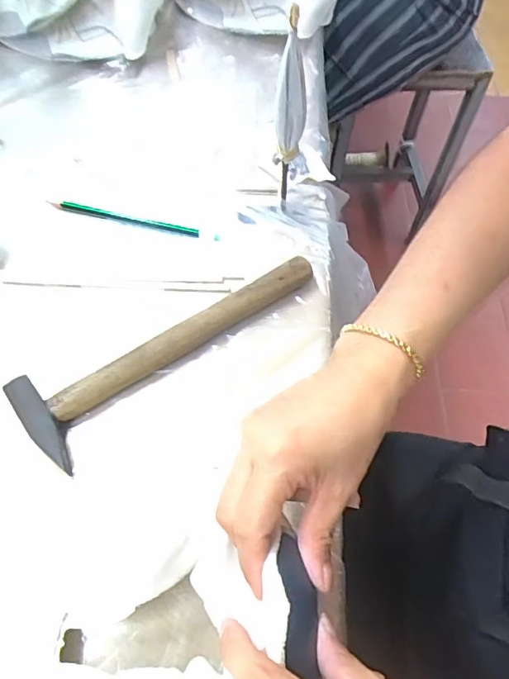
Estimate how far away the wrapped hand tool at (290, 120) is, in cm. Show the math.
Opposite edges: (295, 4), (283, 210)
Actual size parallel to the image plane ≈ 16.2 cm
Apparent size = √((295 - 283)² + (210 - 4)²) = 206 px
Focal length ≈ 520 px
Depth = focal length × actual size / apparent size = 520 × 16.2 / 206 = 40.9 cm
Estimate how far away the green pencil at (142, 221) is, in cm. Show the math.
Opposite edges: (48, 203), (219, 238)
Actual size parallel to the image plane ≈ 16.1 cm
Apparent size = √((219 - 48)² + (238 - 203)²) = 175 px
Depth = focal length × actual size / apparent size = 520 × 16.1 / 175 = 47.8 cm
